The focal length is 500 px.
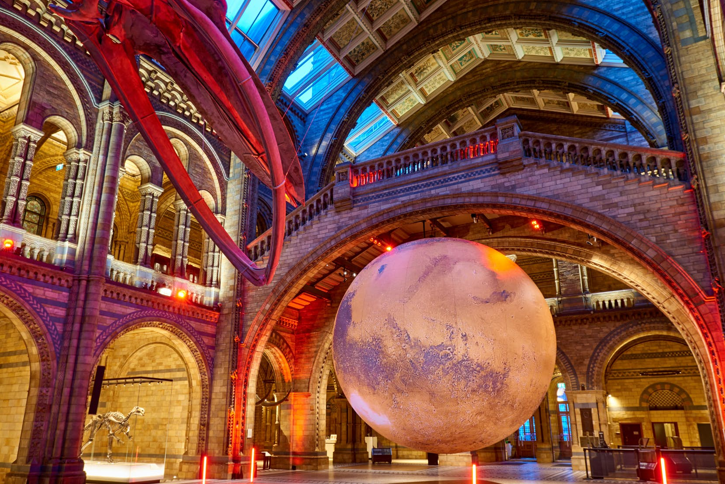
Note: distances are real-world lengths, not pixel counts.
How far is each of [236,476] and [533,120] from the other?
21255 mm

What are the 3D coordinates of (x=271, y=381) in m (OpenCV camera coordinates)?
(-4.15, 6.34, 22.56)

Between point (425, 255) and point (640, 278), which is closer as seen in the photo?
point (425, 255)

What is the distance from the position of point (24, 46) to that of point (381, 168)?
9.51 meters

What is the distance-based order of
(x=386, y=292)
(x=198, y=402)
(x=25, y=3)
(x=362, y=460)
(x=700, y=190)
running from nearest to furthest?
(x=386, y=292)
(x=700, y=190)
(x=25, y=3)
(x=198, y=402)
(x=362, y=460)

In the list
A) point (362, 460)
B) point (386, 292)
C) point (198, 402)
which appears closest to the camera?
point (386, 292)

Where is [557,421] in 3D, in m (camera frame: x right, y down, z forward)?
(8.68, 8.01, 22.19)

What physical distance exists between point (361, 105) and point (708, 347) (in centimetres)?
1556

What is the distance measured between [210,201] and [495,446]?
49.0ft

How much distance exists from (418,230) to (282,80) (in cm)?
732

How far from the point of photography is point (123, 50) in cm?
797

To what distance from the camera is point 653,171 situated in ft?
38.0

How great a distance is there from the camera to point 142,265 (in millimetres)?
13866

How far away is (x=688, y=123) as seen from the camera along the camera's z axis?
35.9ft

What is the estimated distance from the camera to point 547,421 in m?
21.6

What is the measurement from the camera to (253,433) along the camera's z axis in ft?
48.5

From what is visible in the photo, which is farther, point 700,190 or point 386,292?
point 700,190

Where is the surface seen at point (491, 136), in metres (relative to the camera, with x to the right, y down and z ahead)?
(3.43, -2.77, 13.62)

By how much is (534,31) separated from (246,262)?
56.1ft

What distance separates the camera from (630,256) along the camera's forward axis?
12.5 metres

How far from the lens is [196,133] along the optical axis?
16265mm

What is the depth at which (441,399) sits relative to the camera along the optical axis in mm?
5519

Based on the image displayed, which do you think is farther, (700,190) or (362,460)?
(362,460)
